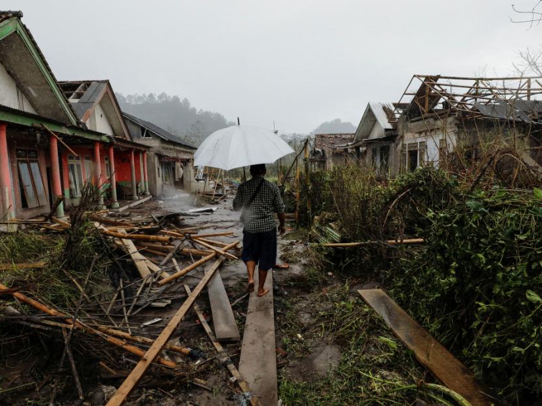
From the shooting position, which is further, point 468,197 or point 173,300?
point 173,300

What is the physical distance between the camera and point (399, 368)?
2690mm

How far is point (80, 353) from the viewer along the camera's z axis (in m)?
2.65

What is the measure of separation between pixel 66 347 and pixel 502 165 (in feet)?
17.0

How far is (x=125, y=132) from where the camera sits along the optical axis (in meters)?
18.4

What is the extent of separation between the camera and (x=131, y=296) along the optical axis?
168 inches

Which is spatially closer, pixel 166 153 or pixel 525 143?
pixel 525 143

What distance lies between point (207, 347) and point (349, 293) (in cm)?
201

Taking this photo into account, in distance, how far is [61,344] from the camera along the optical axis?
2829mm

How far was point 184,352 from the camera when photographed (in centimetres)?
305

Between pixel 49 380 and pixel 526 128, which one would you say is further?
pixel 526 128

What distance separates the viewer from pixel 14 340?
2739 millimetres

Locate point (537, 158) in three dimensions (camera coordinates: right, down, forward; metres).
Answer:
(7.37, -1.24, 8.85)

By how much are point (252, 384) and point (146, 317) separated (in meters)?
1.78

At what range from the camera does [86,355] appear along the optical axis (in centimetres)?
275

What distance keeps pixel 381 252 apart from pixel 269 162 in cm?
201

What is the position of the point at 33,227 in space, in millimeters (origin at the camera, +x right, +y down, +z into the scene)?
(-4784, 490, 6203)

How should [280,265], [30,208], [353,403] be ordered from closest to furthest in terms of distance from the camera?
[353,403] < [280,265] < [30,208]

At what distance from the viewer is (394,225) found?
4499 mm

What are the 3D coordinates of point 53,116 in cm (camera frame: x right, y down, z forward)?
(-795, -317, 1126)

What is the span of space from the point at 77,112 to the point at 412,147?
1508 centimetres

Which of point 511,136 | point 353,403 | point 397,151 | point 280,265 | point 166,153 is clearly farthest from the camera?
point 166,153

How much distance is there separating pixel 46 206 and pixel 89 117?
5708 mm
